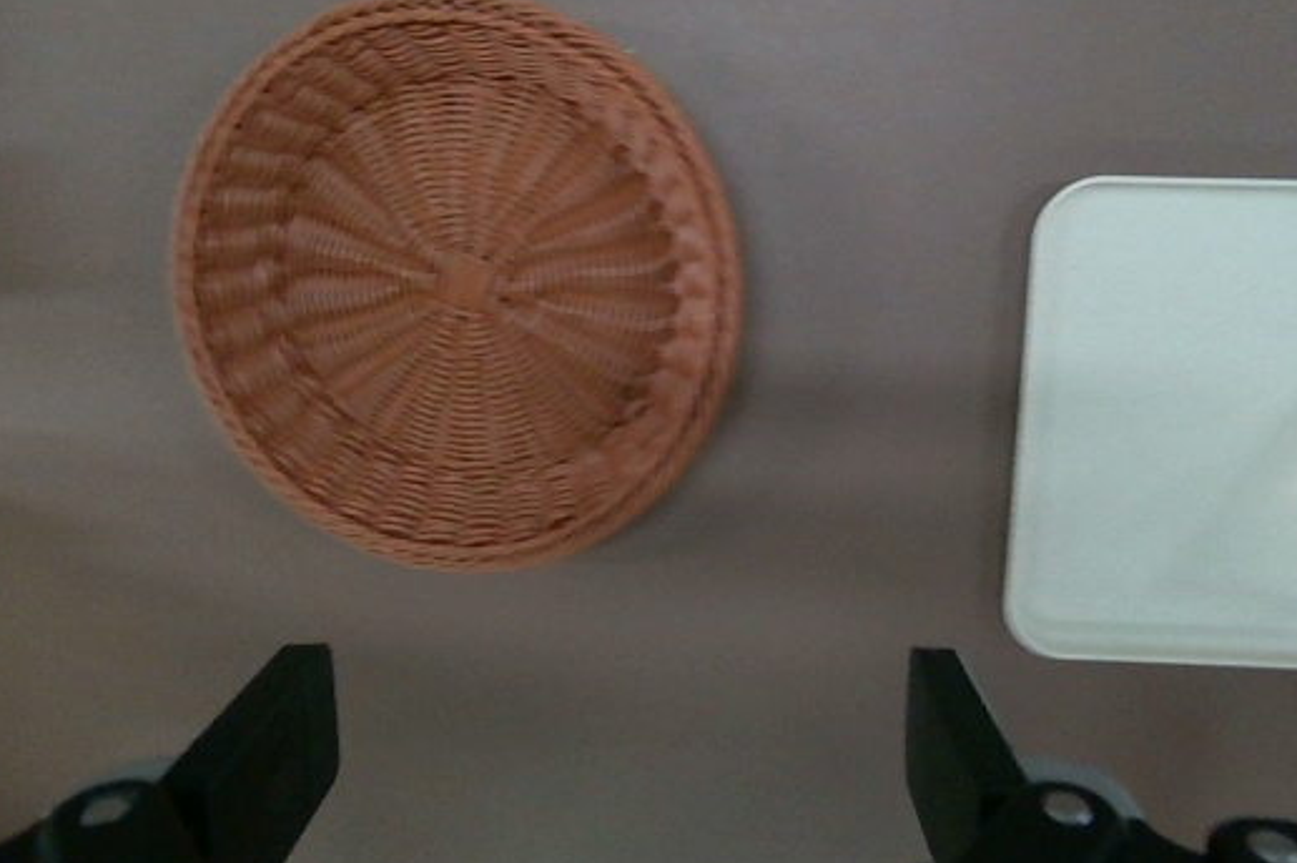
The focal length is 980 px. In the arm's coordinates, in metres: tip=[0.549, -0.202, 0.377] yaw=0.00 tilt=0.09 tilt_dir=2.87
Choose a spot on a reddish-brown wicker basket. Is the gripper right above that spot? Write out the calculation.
Reddish-brown wicker basket: at (457, 257)
Going straight down, the gripper lands at: (729, 360)
Gap right in the picture ≈ -0.148 m
Gap up in the picture ≈ 0.051 m
Picture right, in the arm's axes = (cos(yaw), sin(yaw)) = (cos(0.00), sin(0.00)) = (1.000, 0.000)
Picture up, in the arm's axes = (-sin(yaw), cos(yaw)) = (0.000, 1.000)
Move = gap right × picture right + gap up × picture up = -0.148 × (1.000, 0.000) + 0.051 × (0.000, 1.000) = (-0.148, 0.051) m
New position = tip + move = (0.549, -0.202) + (-0.148, 0.051) = (0.401, -0.151) m
Length of the move = √((-0.148)² + 0.051²) = 0.157 m
Lined up (within 0.02 m)? 0.157 ≥ 0.02, so no
